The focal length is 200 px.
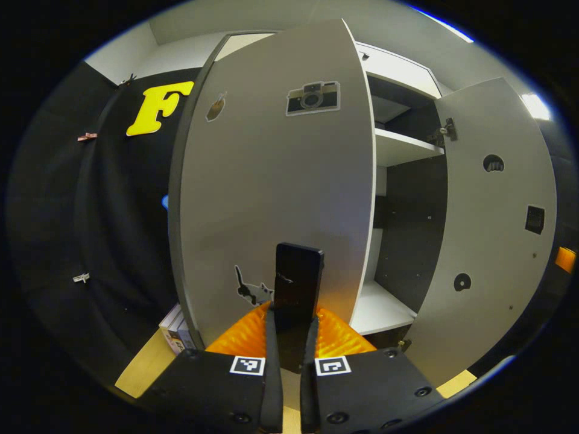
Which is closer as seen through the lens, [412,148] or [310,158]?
[310,158]

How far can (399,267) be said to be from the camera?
1.524 ft

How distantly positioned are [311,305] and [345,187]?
3.66 inches

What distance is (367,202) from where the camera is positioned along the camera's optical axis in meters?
0.12

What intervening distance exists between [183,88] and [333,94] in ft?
2.59

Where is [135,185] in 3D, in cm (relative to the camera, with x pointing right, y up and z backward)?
(-57.4, 13.5, -54.3)

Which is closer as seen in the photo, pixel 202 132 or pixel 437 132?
pixel 202 132

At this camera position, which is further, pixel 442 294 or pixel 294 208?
pixel 442 294

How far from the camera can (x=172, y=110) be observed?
0.54 meters

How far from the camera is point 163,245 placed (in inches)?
23.19

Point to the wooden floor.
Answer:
(143,364)

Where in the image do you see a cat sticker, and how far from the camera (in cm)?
[251,292], 16.7 cm

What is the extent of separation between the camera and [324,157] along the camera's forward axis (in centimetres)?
13.8

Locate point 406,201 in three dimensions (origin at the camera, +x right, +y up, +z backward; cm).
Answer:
(31.8, 4.9, -45.7)

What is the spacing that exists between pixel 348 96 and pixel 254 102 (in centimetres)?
9.4

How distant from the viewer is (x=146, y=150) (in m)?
0.54

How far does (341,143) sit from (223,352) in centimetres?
17.0

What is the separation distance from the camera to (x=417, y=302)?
0.35 m

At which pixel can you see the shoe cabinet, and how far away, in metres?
(399,147), 0.325 metres

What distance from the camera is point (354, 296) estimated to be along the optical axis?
0.423 feet
